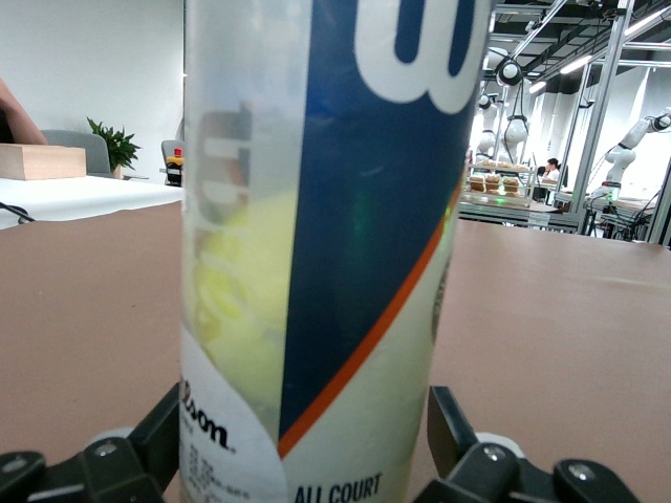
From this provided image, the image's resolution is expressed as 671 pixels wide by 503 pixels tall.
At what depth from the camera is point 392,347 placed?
93 millimetres

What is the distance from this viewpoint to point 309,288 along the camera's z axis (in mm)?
84

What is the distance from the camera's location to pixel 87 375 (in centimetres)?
25.6

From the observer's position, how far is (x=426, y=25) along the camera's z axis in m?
0.074

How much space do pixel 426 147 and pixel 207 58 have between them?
4.6cm

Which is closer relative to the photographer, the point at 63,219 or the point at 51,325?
the point at 51,325

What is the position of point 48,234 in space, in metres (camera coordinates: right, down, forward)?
(-0.419, -0.032, 0.582)

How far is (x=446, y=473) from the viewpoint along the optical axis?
123 mm

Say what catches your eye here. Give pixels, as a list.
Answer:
- wall (94,58)

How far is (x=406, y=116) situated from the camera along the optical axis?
78 millimetres

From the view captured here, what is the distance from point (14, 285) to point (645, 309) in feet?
2.333

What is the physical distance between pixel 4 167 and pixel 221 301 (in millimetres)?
1436

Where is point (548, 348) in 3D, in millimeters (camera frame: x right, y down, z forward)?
(191, 84, 368)

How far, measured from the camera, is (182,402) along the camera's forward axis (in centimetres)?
10.7

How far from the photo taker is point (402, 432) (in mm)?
104

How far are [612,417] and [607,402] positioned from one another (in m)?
0.019

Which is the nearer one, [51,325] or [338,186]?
[338,186]

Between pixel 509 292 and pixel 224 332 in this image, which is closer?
pixel 224 332
